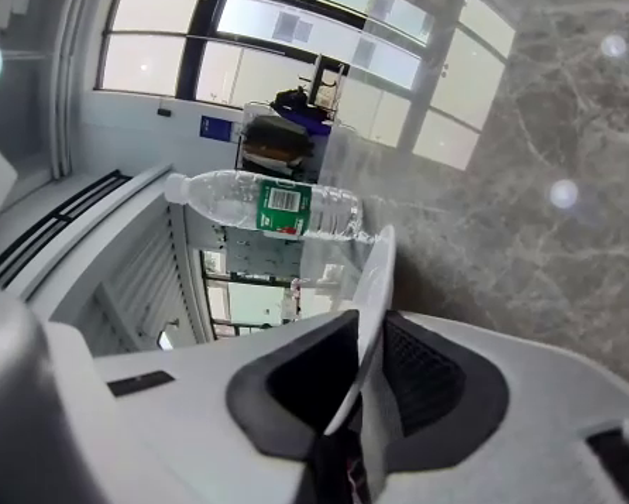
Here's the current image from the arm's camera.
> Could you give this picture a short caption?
Robot gripper at work over a marbled surface
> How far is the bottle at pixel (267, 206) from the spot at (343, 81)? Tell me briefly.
It's about 356.3 centimeters.
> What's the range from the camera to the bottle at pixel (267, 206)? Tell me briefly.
The depth is 24.9 centimeters.
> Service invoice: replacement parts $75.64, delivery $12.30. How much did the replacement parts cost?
$75.64
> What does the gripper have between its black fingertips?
A thin white plate-like object
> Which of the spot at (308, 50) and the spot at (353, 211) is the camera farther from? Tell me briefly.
The farther one is the spot at (308, 50).
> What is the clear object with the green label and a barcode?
It is a plastic bottle.
